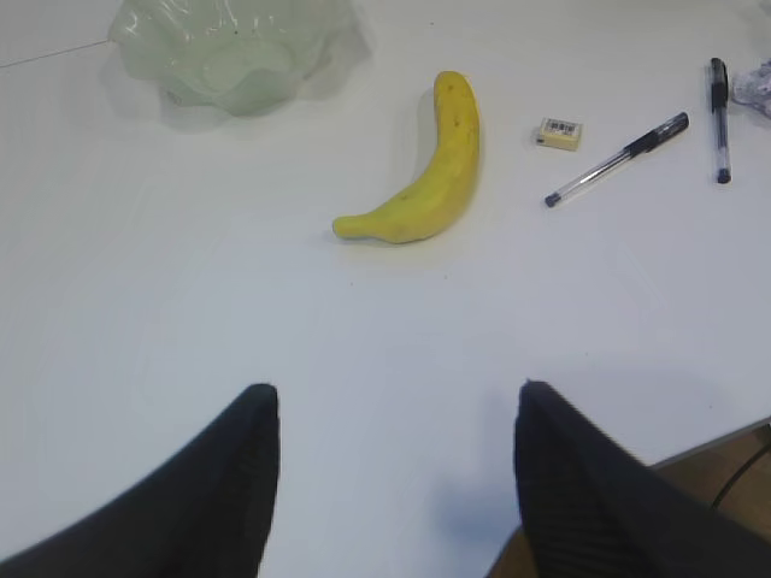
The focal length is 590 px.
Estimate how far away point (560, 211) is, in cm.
44.3
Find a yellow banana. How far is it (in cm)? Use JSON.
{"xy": [431, 170], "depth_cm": 42.9}
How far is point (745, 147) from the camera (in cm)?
46.9
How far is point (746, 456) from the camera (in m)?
0.335
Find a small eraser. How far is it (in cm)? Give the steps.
Location: (560, 133)
Edges: (539, 130), (580, 138)
Span in pixels = sqrt((580 - 539)^2 + (138 - 130)^2) = 42 px
True span: about 3.3 cm
Depth = focal length * true span / span in pixels = 590 * 3.3 / 42 = 46.4 cm
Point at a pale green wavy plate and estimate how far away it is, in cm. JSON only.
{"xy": [151, 42], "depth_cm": 58.9}
